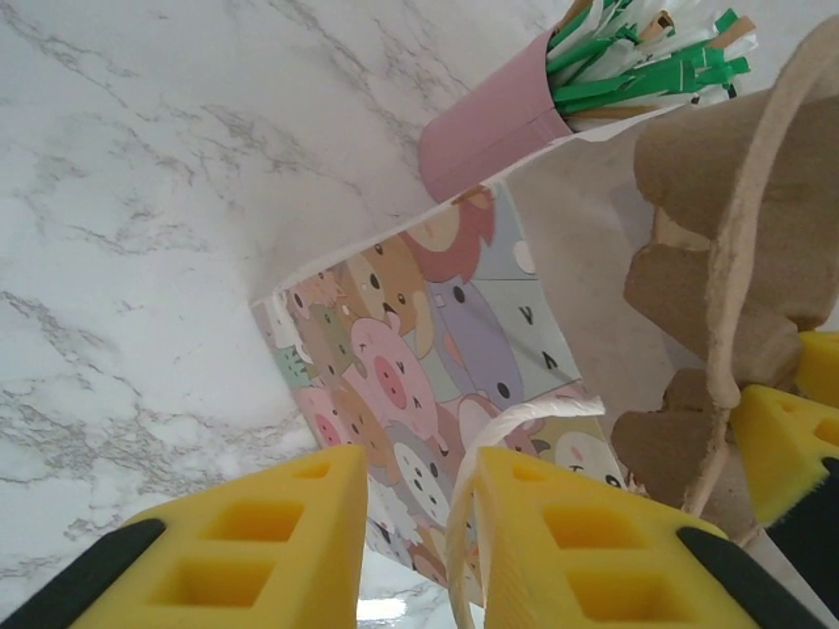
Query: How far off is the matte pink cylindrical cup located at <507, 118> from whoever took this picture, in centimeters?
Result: The camera is 36.0cm from the matte pink cylindrical cup located at <507, 118>.
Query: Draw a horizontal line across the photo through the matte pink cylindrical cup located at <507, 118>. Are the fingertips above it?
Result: No.
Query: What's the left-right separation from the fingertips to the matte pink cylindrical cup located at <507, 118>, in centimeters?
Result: 5.7cm right, roughly.
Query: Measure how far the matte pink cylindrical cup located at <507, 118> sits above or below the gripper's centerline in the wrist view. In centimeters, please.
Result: A correction of 1.7cm up.
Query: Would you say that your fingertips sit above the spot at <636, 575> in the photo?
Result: Yes.
